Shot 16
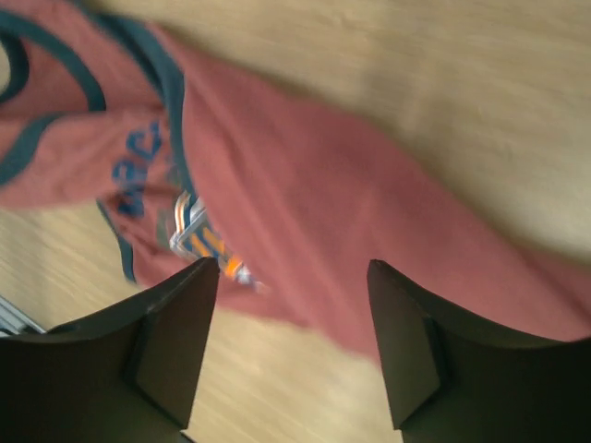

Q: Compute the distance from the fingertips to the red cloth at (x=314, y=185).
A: About 0.083 metres straight-line.
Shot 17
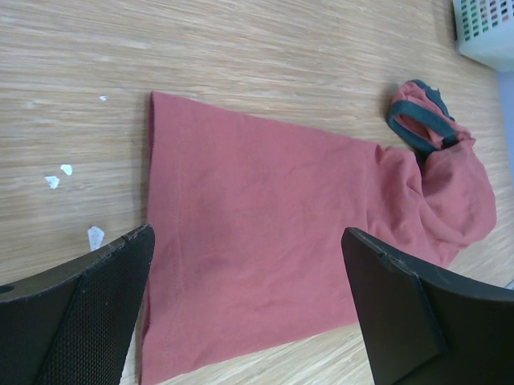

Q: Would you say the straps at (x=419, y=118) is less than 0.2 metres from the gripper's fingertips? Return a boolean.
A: false
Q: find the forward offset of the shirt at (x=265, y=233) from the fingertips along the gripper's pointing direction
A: That'd be 0.064 metres.
